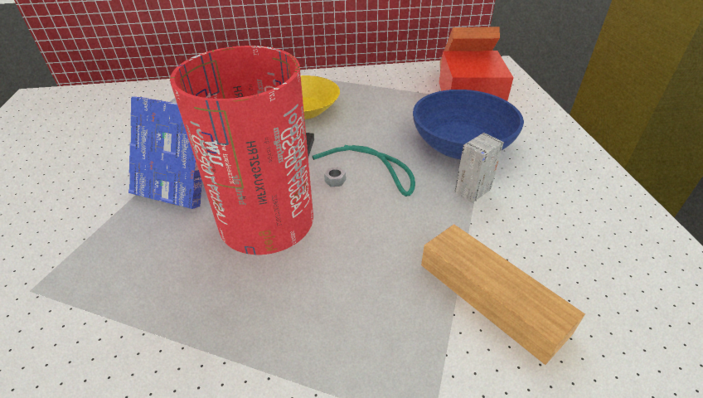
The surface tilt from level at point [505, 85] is 90°.
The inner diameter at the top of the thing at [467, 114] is 14.9 centimeters.
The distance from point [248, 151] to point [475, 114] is 42.3 centimeters.
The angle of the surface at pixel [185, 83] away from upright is 0°.
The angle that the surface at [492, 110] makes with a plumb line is 29°.
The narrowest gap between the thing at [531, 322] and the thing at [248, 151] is 14.0 centimeters.
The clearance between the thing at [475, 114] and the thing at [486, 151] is 1.4 centimeters.
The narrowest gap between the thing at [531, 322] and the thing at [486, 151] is 8.3 centimeters.
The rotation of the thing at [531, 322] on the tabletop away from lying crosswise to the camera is 50°.
